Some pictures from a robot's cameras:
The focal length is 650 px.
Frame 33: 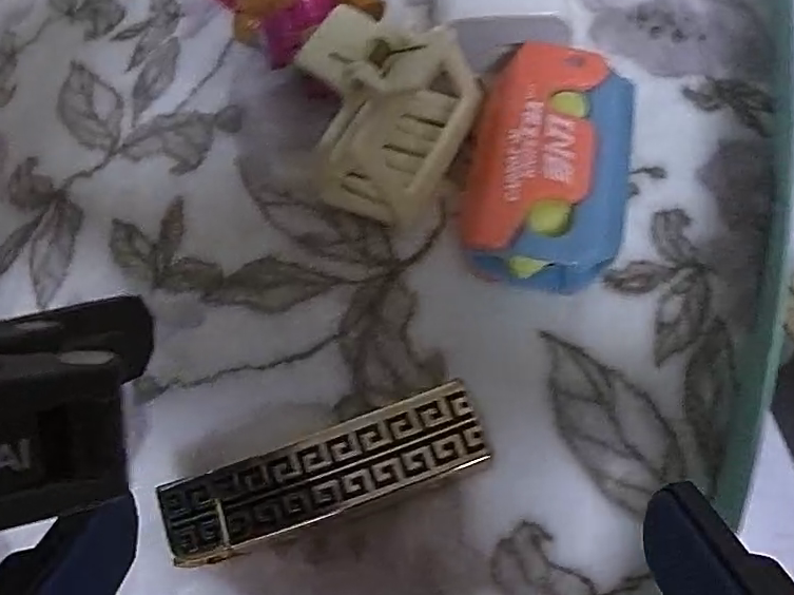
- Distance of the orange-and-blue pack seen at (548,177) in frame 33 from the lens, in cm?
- About 15.6 cm.
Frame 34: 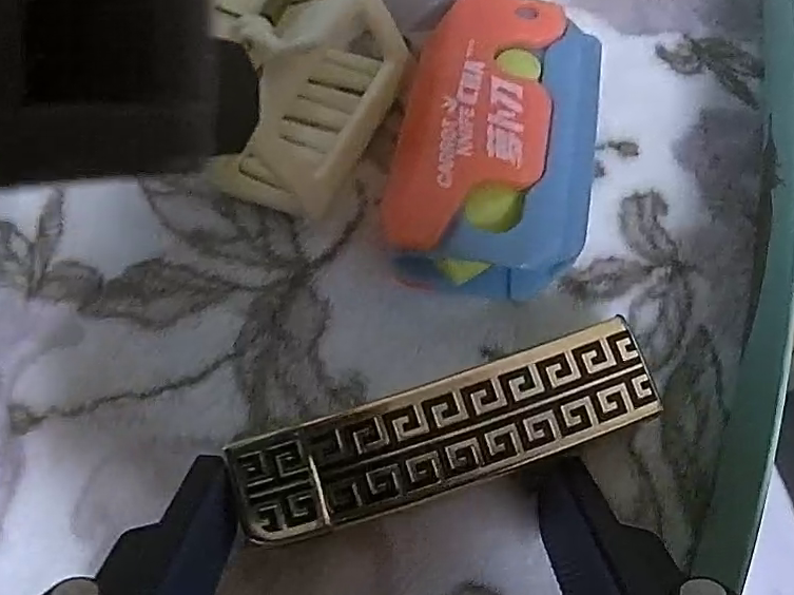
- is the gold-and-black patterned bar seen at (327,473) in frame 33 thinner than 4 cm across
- Yes.
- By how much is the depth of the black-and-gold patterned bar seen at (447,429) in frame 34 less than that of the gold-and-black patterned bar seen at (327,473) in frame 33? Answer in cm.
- 2.7 cm.
